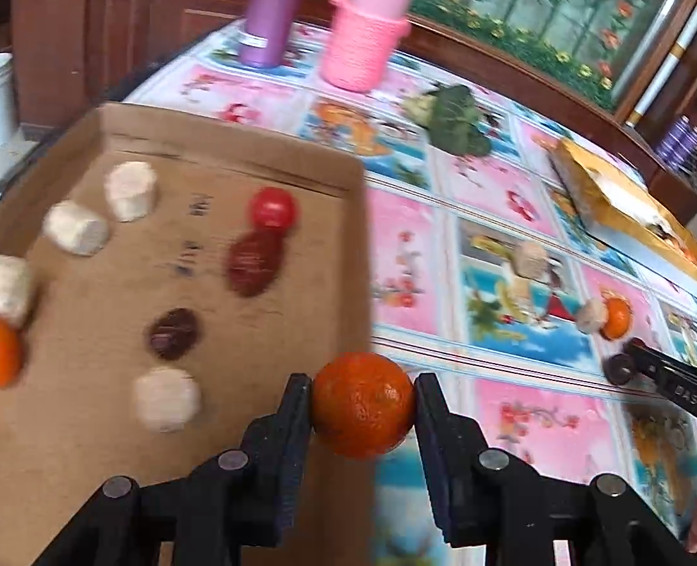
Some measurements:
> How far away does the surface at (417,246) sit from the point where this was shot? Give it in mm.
About 281 millimeters.
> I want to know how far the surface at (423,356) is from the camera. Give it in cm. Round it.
About 22 centimeters.
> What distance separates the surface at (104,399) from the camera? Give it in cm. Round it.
About 15 centimeters.
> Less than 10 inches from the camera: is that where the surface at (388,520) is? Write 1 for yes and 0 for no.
1
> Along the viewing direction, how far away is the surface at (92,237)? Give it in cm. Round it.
About 18 centimeters.
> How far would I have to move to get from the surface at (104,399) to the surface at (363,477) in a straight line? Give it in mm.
About 118 millimeters.
